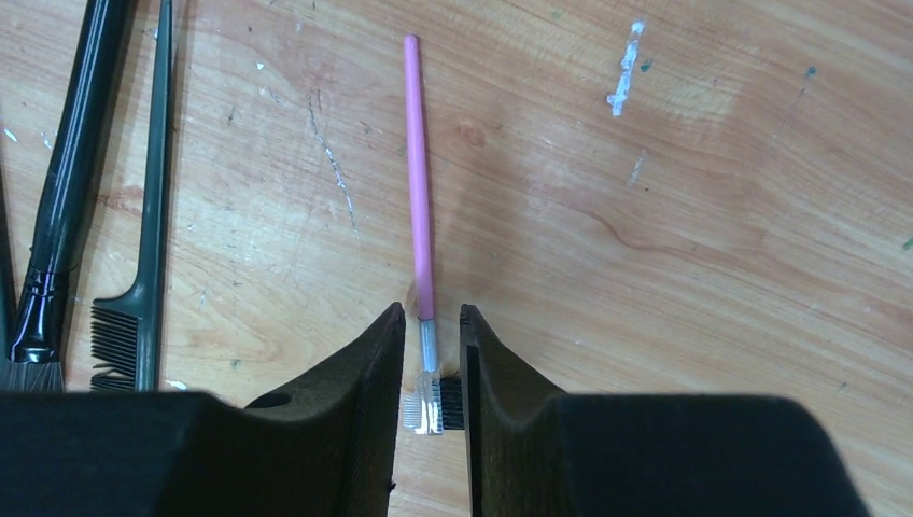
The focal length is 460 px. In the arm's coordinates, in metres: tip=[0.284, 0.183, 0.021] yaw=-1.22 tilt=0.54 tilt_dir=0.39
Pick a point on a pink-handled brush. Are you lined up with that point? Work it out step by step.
Pink-handled brush: at (423, 419)
Where the gripper would land: (435, 309)
Error right in the picture ≈ -0.004 m
Error up in the picture ≈ -0.046 m
Picture right, in the arm's axes = (cos(yaw), sin(yaw)) = (cos(-1.22), sin(-1.22)) = (0.344, -0.939)
Picture up, in the arm's axes = (-sin(yaw), cos(yaw)) = (0.939, 0.344)
Move = error right · picture right + error up · picture up = -0.004 · (0.344, -0.939) + (-0.046) · (0.939, 0.344) = (-0.045, -0.012) m
Target = tip + move = (0.284, 0.183) + (-0.045, -0.012) = (0.239, 0.171) m
Distance to move = √((-0.045)² + (-0.012)²) = 0.047 m
Lined up (within 0.02 m)? 0.047 ≥ 0.02, so no
